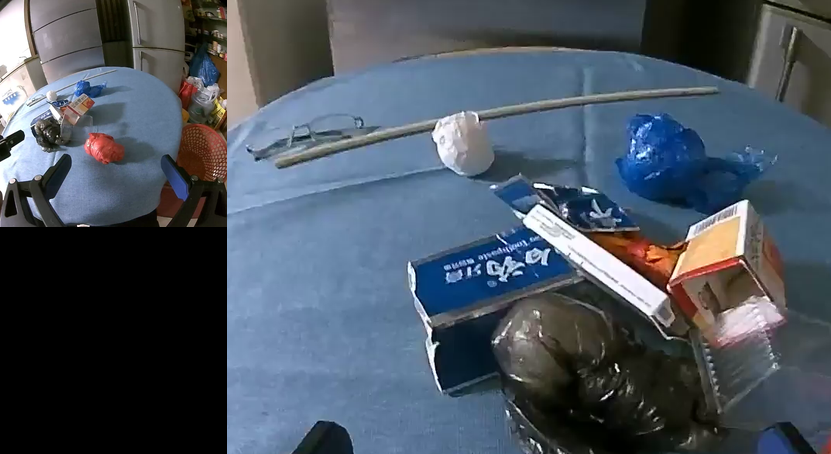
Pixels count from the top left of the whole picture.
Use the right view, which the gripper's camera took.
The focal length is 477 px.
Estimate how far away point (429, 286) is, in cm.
24.4
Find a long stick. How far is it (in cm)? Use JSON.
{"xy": [552, 106], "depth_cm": 51.0}
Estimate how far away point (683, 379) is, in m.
0.213
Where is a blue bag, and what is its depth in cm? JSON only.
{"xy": [669, 157], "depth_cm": 34.2}
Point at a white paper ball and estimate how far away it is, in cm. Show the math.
Location: (464, 145)
Endpoints: (438, 153), (489, 137)
Size in pixels = √((489 − 438)² + (153 − 137)²) = 53 px
Actual size ≈ 4.4 cm
Distance = focal length × actual size / size in pixels = 477 × 4.4 / 53 = 39.6 cm
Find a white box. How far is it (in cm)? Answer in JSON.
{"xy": [599, 262], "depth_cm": 26.1}
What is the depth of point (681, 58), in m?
1.333
